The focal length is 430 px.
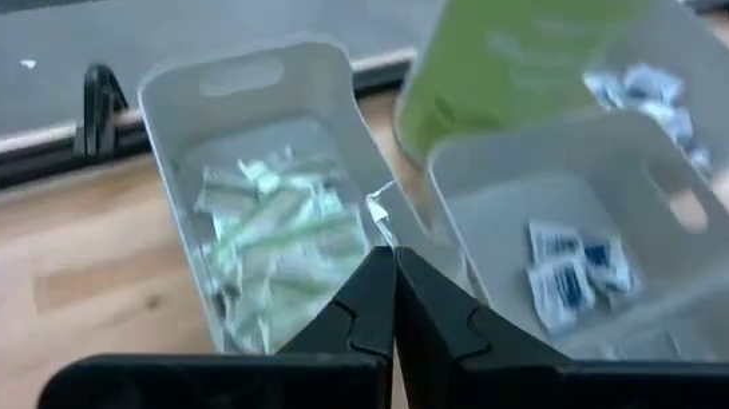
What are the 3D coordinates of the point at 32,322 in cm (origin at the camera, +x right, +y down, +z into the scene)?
(-20.1, 7.2, 25.5)

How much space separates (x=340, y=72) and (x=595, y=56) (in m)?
0.161

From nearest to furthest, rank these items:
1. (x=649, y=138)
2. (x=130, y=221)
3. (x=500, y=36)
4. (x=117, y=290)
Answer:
1. (x=500, y=36)
2. (x=117, y=290)
3. (x=130, y=221)
4. (x=649, y=138)

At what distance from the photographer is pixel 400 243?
11.40 inches

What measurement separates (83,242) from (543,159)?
0.345m

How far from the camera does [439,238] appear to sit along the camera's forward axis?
261 millimetres

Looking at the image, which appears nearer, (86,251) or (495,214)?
(86,251)

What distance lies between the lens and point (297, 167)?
31.0 centimetres

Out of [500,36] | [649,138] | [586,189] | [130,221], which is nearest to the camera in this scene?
[500,36]

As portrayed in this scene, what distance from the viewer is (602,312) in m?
0.320

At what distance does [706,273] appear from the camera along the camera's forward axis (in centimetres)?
30.2

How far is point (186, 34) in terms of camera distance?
1533mm

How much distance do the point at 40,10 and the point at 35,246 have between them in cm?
165.6

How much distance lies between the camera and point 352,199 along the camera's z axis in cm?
32.2

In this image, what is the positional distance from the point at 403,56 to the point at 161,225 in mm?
257

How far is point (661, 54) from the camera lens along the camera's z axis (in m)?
0.426

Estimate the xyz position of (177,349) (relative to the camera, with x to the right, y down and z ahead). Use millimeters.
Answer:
(-116, 90, 265)

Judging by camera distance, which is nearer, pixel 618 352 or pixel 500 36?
pixel 500 36

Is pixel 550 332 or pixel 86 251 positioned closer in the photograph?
pixel 86 251

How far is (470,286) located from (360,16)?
67.25 inches

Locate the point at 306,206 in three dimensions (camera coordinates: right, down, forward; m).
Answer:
(-0.037, 0.001, 0.274)

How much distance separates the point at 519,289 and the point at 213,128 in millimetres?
257

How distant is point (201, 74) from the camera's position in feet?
0.910
